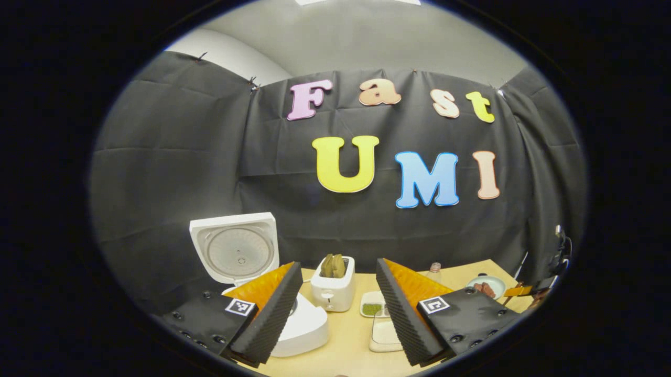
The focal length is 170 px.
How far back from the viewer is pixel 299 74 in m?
2.195

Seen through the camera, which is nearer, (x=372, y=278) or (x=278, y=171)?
(x=372, y=278)

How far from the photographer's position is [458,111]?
2.321 ft

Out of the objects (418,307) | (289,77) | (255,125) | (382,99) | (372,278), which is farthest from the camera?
(289,77)

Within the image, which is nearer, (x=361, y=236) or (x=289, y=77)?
(x=361, y=236)

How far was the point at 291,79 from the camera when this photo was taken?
0.944 metres

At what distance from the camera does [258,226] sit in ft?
1.396

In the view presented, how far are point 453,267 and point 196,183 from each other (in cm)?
150.6

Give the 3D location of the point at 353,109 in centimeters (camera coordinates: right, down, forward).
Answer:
(9.7, -54.0, 86.7)

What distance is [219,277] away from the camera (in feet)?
1.171

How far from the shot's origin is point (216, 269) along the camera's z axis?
1.156ft

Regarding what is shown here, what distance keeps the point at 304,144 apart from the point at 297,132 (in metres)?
0.105

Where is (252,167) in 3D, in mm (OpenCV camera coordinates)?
(-534, -168, 959)

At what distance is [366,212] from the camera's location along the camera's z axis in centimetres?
85.9

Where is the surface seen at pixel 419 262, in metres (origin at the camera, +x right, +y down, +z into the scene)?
(0.483, 0.474, 0.800)

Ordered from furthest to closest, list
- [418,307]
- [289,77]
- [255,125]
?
[289,77] → [255,125] → [418,307]

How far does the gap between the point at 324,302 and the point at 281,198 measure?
67.5 cm

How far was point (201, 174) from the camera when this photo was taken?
0.697m

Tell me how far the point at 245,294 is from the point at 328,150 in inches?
34.28

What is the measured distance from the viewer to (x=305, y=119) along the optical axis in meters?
0.923

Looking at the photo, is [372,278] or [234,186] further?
[234,186]

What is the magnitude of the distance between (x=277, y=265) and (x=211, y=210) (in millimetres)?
598

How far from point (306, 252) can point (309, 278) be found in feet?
0.640
